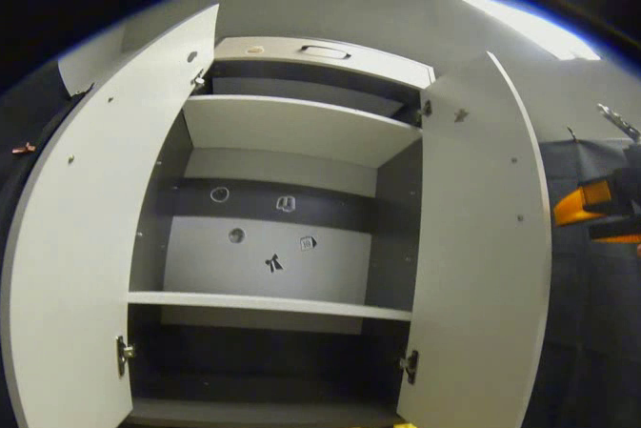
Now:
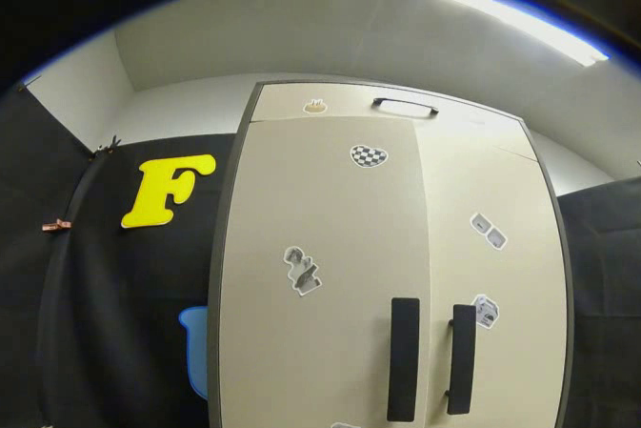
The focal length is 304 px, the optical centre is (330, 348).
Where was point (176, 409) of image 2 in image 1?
hidden
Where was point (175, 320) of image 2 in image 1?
hidden
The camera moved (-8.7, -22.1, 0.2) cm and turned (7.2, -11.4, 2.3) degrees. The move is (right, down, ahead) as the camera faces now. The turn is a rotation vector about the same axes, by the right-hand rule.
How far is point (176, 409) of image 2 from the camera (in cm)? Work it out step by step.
Same point in image 1: hidden, so can't triangulate
Depth ~ 82.2 cm
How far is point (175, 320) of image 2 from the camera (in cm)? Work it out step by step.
Same point in image 1: hidden, so can't triangulate
Depth ~ 83.4 cm
